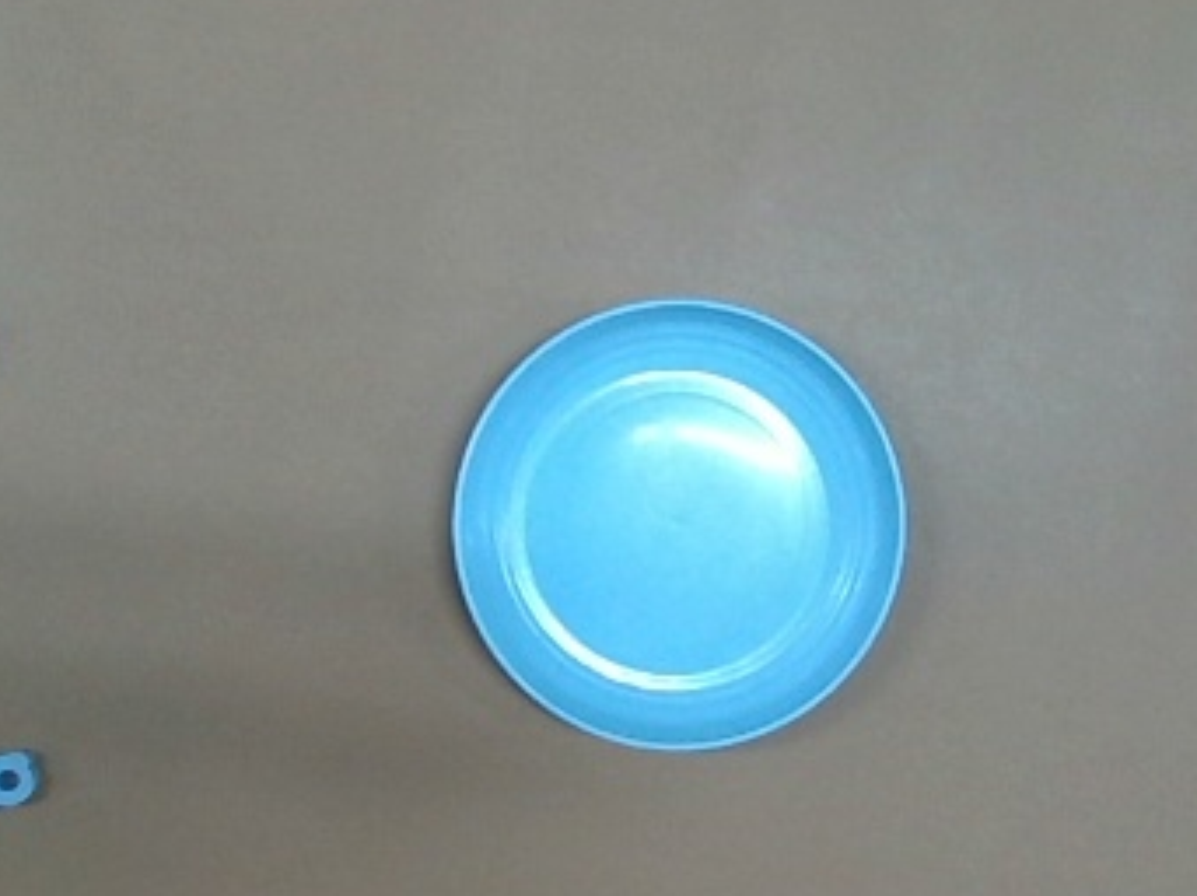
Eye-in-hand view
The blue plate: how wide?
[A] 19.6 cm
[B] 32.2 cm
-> A
